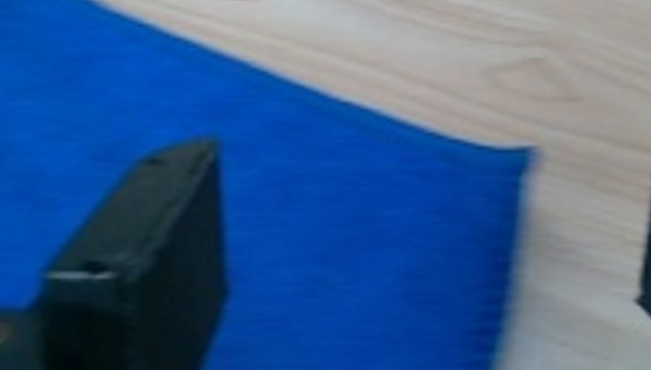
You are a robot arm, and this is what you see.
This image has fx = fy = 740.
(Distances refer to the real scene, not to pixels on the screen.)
Prompt: distance from the point at (388,269) to the point at (598,8)?
Response: I'd say 0.082 m.

Prompt: distance from the point at (330,134) to the point at (418,151)?
Response: I'd say 0.020 m.

Prompt: distance from the point at (178,286) to the point at (89,144)?
Response: I'd say 0.101 m.

Prompt: Check whether the distance from the camera to the point at (598,8) exceeds 0.095 m. Write 1 for yes and 0 for no.
Response: 1

